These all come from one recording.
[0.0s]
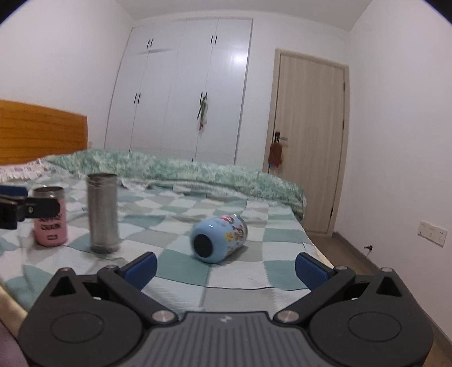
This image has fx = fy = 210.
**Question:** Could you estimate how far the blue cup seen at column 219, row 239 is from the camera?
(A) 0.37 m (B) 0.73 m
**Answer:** A

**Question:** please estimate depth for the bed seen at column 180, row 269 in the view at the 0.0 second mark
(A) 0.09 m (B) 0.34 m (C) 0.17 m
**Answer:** B

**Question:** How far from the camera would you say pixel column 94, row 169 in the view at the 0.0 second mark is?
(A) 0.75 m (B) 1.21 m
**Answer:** B

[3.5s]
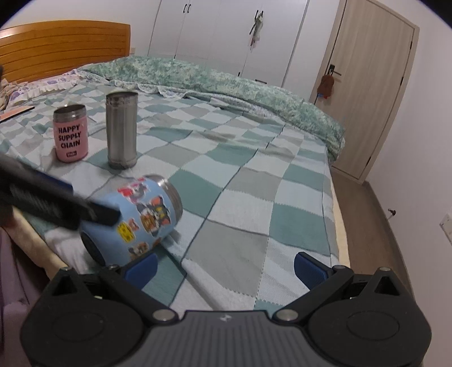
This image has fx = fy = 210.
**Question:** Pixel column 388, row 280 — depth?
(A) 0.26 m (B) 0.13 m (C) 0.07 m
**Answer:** C

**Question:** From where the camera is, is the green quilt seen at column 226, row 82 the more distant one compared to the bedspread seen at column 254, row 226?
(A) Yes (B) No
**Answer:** A

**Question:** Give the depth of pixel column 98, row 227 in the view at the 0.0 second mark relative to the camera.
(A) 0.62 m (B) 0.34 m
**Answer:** B

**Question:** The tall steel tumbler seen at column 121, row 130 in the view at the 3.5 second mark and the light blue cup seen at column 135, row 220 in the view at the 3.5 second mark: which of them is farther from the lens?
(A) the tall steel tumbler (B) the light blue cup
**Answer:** A

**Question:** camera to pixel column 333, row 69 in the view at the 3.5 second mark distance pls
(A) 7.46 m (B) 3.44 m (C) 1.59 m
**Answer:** C

